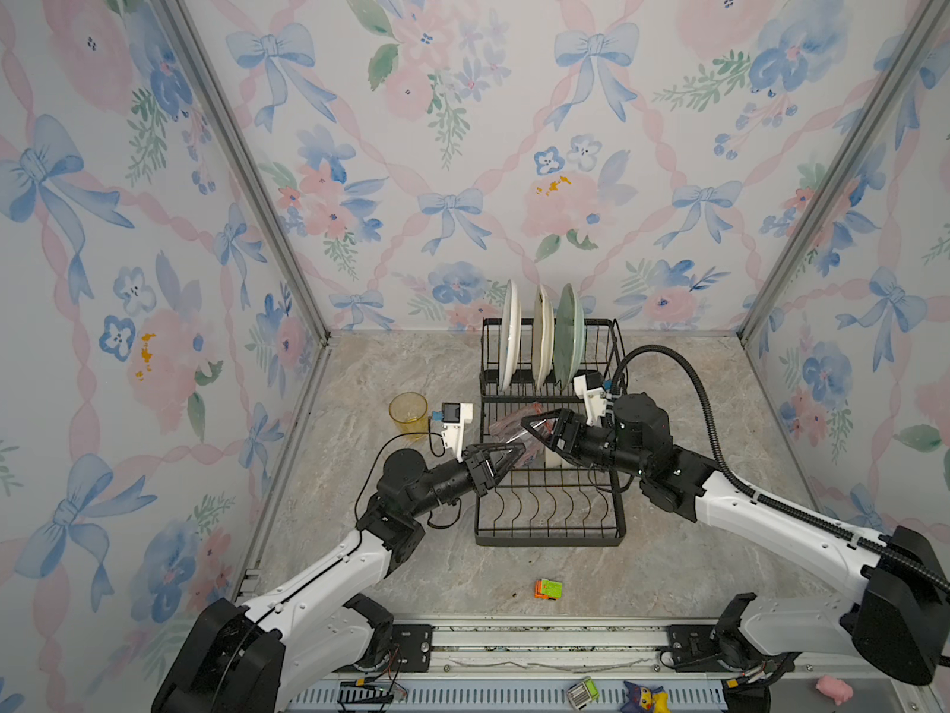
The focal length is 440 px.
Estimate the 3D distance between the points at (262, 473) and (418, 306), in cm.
55.1
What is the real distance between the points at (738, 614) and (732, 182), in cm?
83.0
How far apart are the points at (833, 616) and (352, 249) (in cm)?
109.7
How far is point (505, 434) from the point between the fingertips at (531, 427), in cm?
4.4
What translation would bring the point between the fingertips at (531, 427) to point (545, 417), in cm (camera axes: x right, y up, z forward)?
1.9, 2.2, -5.7
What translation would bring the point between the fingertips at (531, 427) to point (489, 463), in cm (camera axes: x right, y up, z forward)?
-6.7, -5.0, -6.1
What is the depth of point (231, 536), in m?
0.867
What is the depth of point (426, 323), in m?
1.236
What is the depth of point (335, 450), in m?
0.997
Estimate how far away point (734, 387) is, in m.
1.121
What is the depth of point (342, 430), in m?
1.031
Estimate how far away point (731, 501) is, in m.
0.529
